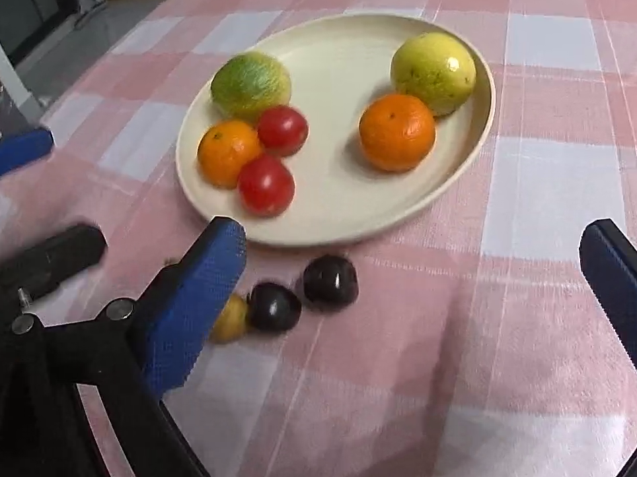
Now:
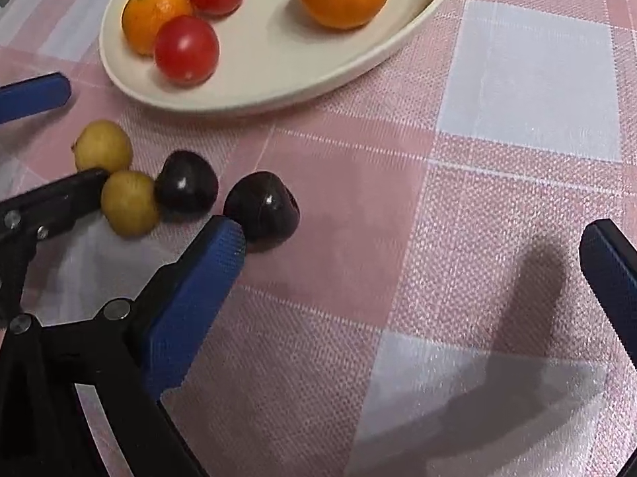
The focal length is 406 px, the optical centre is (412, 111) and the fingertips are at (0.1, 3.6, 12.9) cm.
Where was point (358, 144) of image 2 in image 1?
[419, 267]
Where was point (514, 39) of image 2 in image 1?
[538, 168]
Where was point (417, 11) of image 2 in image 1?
[461, 155]
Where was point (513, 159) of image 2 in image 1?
[543, 271]
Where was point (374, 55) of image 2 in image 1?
[429, 198]
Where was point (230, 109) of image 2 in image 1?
[312, 244]
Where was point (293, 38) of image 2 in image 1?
[355, 177]
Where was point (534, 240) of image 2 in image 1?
[562, 331]
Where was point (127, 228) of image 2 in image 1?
[221, 338]
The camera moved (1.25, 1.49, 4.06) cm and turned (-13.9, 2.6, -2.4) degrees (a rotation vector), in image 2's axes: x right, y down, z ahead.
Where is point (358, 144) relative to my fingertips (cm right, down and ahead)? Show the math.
In image 1: (419, 267)
Lens distortion: small
Corrected for the turn = (419, 267) rotated by (13.9, -2.6, 2.4) degrees = (396, 162)
Parallax in x = 396 - 358 = 38 px
Pixels from centre = 396 - 412 = -16 px
Depth = (focal length * move right - pixels from centre * move ahead) / parallax = (406 * 1.25 - (-16) * 4.06) / 38 = (507.5 - (-64.96)) / 38 = 572.46 / 38 = 15.1 cm
Right of the camera = (x - centre x) * depth / focal length = (358 - 412) * 15.1 / 406 = -2.0 cm
Down from the camera = (y - centre y) * depth / focal length = (144 - 111) * 15.1 / 406 = 1.2 cm
From the fingertips = (right, down, depth) - fingertips = (-2.0, 1.2, 15.1) - (0.1, 3.6, 12.9) = (-2.1, -2.4, 2.2) cm
Between the fingers? no
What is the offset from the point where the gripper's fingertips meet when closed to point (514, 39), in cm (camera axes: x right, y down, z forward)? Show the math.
In image 1: (538, 168)
Lens distortion: too large to triangulate
Depth by eye ≈ 17.6 cm
Right of the camera ≈ 4.6 cm
Down from the camera ≈ -3.2 cm
From the fingertips = (right, down, depth) - fingertips = (4.6, -3.2, 17.6) - (0.1, 3.6, 12.9) = (4.5, -6.8, 4.7) cm
Between the fingers? no
